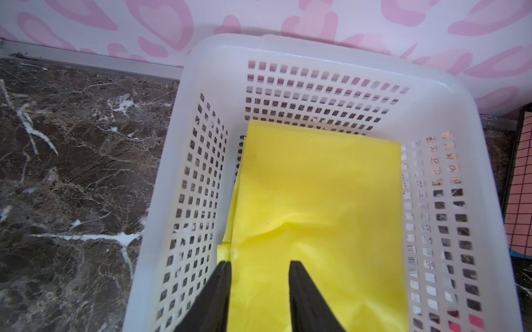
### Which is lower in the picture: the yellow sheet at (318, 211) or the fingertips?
the fingertips

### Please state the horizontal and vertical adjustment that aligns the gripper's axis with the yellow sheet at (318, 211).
right by 57 millimeters; down by 33 millimeters

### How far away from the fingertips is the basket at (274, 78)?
156 millimeters

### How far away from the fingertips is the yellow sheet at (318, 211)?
105 millimeters

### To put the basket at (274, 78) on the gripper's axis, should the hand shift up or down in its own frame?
up

